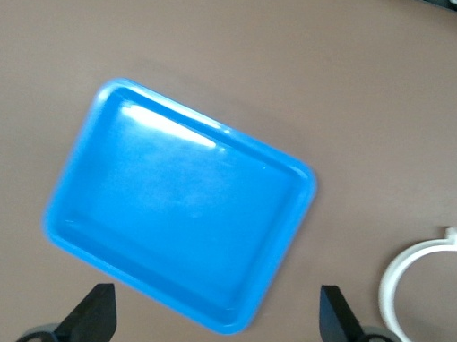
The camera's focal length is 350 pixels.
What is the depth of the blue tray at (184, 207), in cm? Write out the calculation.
Actual size ≈ 33.6 cm
Opposite edges: (71, 153), (282, 258)
Apparent size = sqrt((282 - 71)^2 + (258 - 153)^2) = 236 px
Distance = focal length * actual size / apparent size = 350 * 33.6 / 236 = 49.8 cm
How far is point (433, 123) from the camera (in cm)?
47.5
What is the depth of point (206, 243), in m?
0.509
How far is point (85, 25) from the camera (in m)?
0.522
